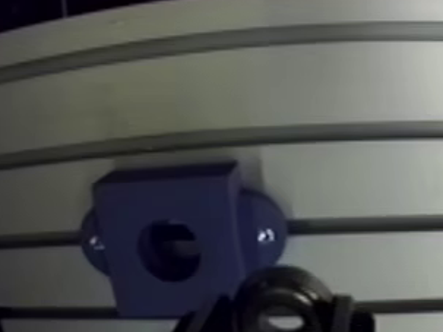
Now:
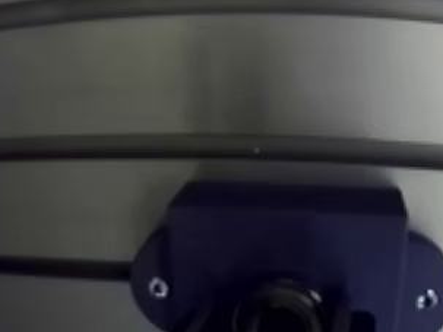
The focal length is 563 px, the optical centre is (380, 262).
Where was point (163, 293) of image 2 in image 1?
[100, 246]
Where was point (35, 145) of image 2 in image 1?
[16, 159]
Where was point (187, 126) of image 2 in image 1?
[104, 135]
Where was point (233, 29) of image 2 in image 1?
[123, 71]
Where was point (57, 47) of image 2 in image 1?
[23, 94]
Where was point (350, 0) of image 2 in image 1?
[191, 42]
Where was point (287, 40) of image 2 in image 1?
[154, 73]
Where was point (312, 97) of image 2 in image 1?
[174, 107]
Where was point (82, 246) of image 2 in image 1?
[49, 223]
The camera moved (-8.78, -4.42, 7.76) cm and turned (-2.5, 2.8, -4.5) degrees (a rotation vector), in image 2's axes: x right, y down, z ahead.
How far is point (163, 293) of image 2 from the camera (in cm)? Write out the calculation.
In image 1: (100, 246)
Lens distortion: too large to triangulate
Depth by eye ≈ 19.6 cm
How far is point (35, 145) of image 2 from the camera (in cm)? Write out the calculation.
In image 1: (16, 159)
Lens distortion: too large to triangulate
Depth by eye ≈ 18.3 cm
